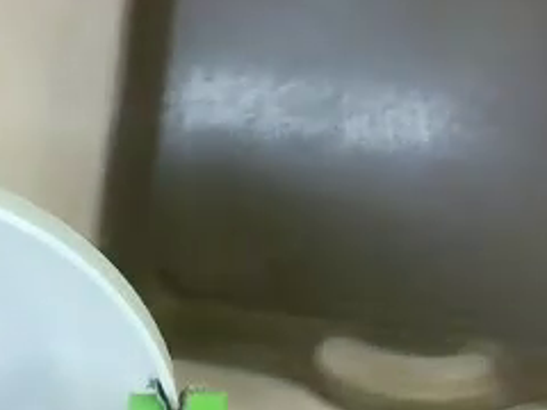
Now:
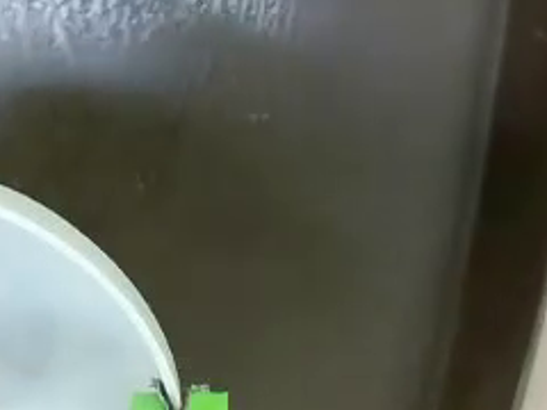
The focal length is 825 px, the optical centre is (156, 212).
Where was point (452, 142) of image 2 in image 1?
out of view
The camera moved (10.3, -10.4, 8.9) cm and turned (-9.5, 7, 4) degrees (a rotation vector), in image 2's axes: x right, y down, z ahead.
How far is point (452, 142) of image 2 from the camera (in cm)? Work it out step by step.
Same point in image 1: out of view, so can't triangulate
Estimated depth ≈ 24.6 cm
